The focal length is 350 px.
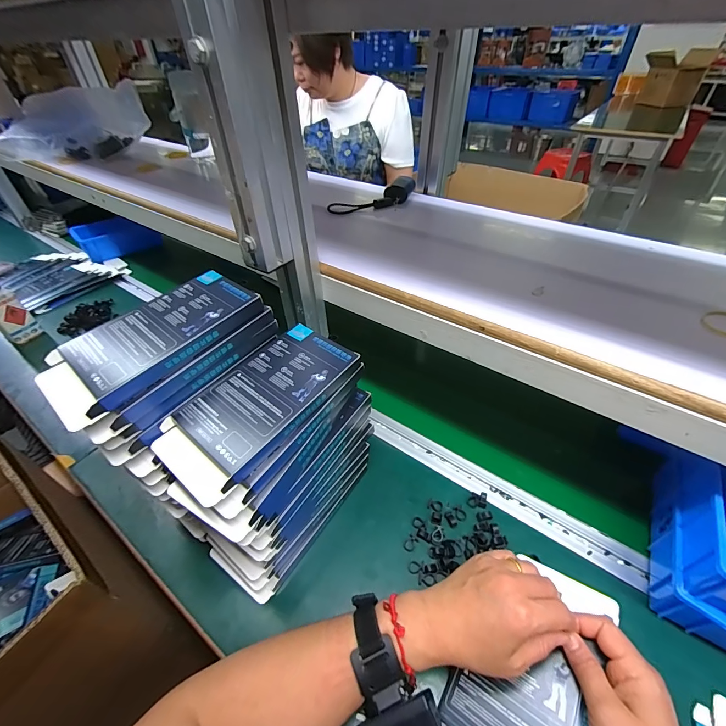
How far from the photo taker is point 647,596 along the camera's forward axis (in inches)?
14.68

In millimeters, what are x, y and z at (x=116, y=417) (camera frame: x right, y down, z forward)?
(-206, 46, 295)

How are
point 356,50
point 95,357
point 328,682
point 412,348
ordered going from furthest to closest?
point 356,50, point 412,348, point 95,357, point 328,682

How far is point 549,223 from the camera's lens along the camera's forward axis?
56.5cm

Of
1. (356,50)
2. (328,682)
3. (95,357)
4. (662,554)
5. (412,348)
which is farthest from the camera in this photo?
(356,50)

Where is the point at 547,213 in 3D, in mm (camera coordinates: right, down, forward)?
(903, -732, 1728)

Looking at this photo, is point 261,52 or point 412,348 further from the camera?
point 412,348

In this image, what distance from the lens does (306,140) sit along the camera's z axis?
1.162 metres

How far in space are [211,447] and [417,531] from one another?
263 mm

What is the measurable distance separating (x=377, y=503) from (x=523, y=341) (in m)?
0.272

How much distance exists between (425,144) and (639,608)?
689 millimetres

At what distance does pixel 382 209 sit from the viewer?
23.26 inches

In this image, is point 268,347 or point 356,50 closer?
point 268,347

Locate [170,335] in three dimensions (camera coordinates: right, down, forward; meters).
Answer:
(-0.180, -0.026, 0.330)

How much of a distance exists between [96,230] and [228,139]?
873mm

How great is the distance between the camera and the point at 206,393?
1.158 ft

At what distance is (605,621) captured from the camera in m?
0.309

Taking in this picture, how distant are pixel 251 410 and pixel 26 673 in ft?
1.159

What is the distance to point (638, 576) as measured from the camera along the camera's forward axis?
39.4cm

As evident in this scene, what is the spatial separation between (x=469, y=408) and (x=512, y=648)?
1.908 ft

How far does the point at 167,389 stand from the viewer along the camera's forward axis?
0.321 metres

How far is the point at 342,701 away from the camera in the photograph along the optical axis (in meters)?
0.284

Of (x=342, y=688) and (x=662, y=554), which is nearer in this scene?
(x=342, y=688)
